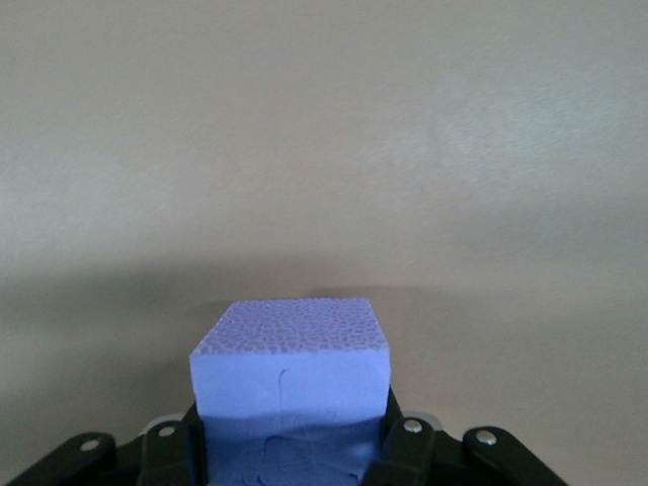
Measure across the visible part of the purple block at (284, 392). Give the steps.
Physical size ~ 5.8 cm
Edge pixels: (194, 392), (387, 392)
Size in pixels = 387 - 194 = 193 px
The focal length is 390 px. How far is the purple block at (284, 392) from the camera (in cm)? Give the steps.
Depth = focal length * physical size / size in pixels = 390 * 5.8 / 193 = 11.7 cm
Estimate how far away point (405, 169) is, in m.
0.210
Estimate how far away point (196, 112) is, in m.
0.210
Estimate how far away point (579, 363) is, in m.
0.215
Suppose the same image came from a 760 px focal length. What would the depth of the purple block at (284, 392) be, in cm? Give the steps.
Depth = focal length * physical size / size in pixels = 760 * 5.8 / 193 = 22.8 cm
